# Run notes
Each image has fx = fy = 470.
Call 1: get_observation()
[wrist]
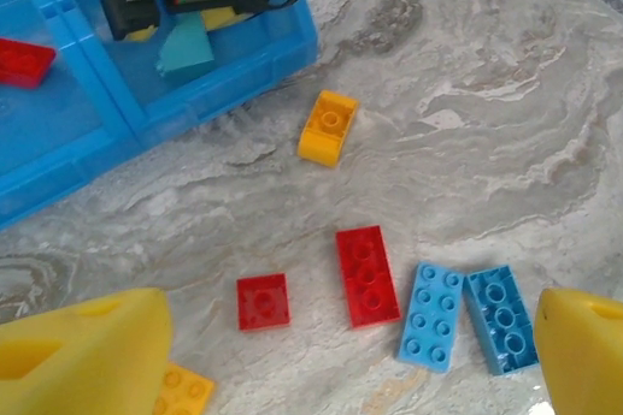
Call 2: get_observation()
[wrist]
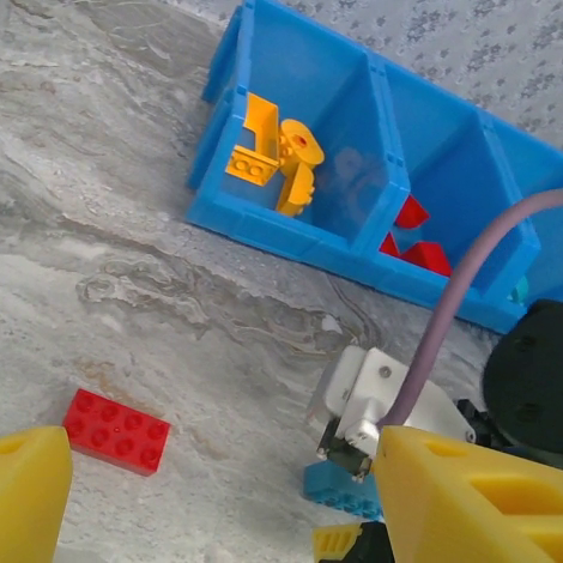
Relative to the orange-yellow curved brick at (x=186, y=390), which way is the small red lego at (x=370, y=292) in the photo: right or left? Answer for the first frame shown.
right
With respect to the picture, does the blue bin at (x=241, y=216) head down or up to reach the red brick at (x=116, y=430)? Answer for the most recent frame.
down
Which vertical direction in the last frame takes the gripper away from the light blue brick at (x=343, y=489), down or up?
up
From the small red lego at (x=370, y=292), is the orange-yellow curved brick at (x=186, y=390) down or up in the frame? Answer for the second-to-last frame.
down
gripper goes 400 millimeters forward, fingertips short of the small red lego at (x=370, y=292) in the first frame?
no
